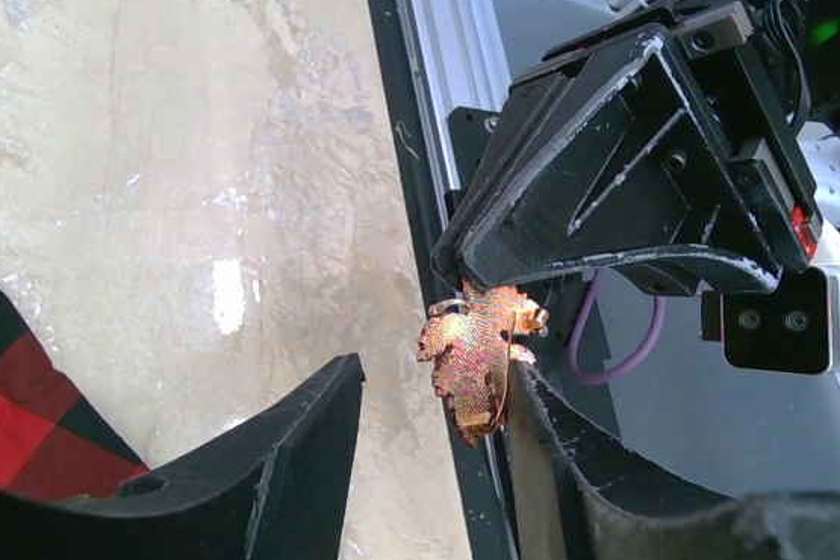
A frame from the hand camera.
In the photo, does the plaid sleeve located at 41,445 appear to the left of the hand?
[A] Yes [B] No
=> [A] Yes
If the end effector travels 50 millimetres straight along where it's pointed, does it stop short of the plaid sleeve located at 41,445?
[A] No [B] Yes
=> [A] No
